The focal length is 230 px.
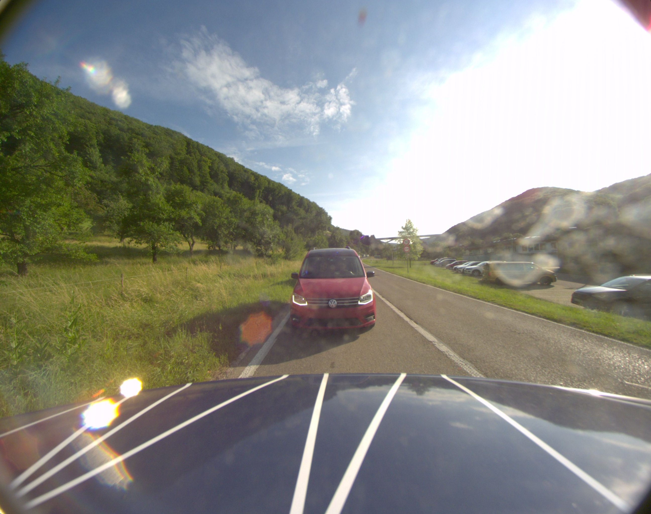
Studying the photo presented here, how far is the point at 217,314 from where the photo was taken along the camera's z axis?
6786 mm

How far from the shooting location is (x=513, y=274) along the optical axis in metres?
18.9

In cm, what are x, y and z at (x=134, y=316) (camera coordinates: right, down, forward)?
(-464, 139, 553)

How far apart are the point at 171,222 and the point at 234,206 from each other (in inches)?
357

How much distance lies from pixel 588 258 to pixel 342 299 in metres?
34.5

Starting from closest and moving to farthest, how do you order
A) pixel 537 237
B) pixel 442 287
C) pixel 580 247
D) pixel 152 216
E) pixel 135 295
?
pixel 135 295 → pixel 442 287 → pixel 152 216 → pixel 580 247 → pixel 537 237

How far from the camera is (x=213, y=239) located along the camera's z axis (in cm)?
2718

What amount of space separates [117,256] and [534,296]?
32.2 metres

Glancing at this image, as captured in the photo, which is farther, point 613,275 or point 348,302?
point 613,275

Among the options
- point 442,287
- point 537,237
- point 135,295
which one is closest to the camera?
point 135,295

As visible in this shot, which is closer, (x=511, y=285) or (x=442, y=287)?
(x=442, y=287)

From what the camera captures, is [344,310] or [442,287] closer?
[344,310]

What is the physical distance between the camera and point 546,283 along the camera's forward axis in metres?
18.3

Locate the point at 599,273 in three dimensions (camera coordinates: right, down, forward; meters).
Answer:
(27.32, 1.42, 22.89)

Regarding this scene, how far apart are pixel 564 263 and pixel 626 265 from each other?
40.4 ft

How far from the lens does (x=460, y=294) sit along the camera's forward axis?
370 inches

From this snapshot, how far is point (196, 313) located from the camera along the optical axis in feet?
22.0

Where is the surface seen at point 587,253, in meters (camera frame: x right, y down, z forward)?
(28.75, -0.70, 25.18)

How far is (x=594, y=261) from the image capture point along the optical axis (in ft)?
80.4

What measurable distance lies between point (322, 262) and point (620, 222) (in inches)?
1340

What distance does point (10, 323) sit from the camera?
16.1 ft

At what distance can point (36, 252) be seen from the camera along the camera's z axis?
1079 cm

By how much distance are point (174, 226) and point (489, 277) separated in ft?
87.9
